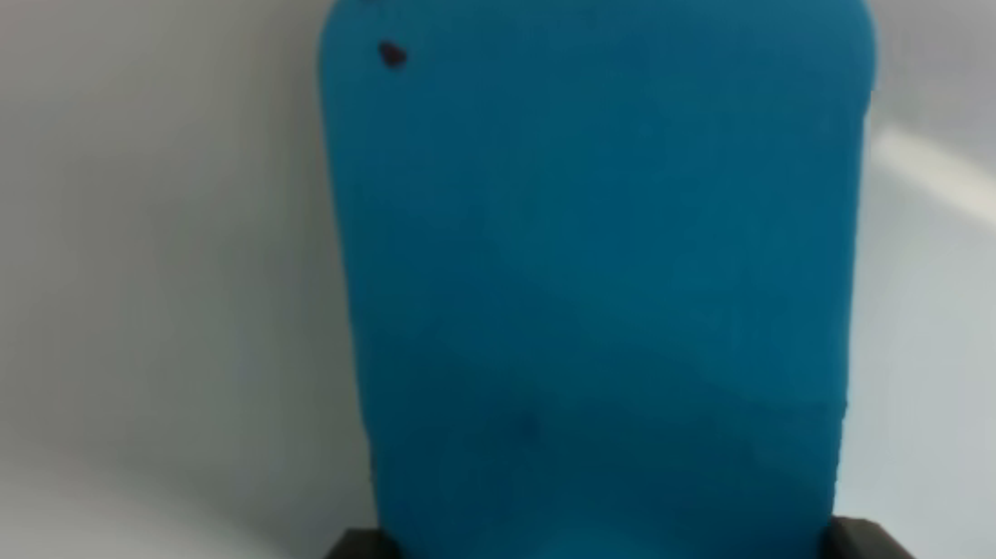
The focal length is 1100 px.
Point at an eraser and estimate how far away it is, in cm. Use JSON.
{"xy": [599, 280], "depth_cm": 10.8}
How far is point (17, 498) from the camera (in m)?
0.126
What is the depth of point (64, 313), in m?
0.120
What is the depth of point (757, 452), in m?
0.115
